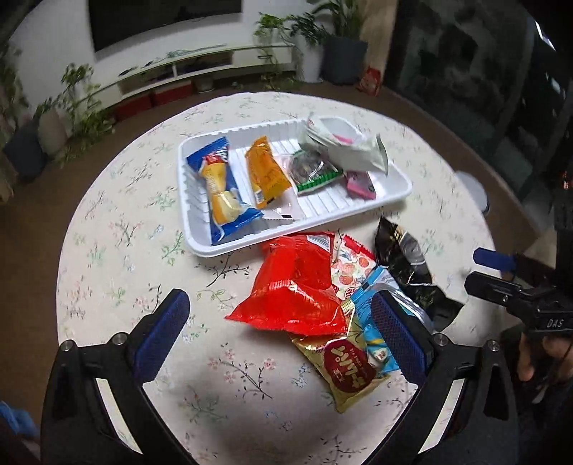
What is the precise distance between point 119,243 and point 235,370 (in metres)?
0.197

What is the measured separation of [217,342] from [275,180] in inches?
6.71

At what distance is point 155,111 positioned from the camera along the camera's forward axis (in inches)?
57.02

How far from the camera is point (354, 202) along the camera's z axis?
26.5 centimetres

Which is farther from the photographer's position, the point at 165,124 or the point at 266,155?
the point at 165,124

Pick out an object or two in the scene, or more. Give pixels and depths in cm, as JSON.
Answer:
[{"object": "fruit-print pack", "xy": [353, 267], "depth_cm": 19.9}, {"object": "gold pack", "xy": [347, 361], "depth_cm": 13.2}, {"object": "white tray", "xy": [401, 195], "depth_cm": 23.9}, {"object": "red bag", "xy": [297, 286], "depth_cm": 14.1}, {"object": "white wrapper", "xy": [344, 147], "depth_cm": 23.3}, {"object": "pink pack", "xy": [360, 182], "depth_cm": 26.0}]

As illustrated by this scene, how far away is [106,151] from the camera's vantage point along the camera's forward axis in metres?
1.146

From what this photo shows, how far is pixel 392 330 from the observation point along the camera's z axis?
3.20 inches

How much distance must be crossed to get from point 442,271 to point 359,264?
122 millimetres

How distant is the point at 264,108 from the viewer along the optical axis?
412 mm

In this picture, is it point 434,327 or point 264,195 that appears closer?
point 434,327

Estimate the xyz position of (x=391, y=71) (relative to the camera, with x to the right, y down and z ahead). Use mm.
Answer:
(1375, -1927, 1919)

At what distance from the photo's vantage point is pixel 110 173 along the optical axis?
295mm

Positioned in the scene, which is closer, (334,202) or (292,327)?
(292,327)

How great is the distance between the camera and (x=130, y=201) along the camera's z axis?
0.257 meters

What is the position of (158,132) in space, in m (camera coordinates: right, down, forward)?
(-0.242, -0.194, 0.365)

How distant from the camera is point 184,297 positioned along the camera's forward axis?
9.9 cm

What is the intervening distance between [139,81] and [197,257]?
80.66 inches
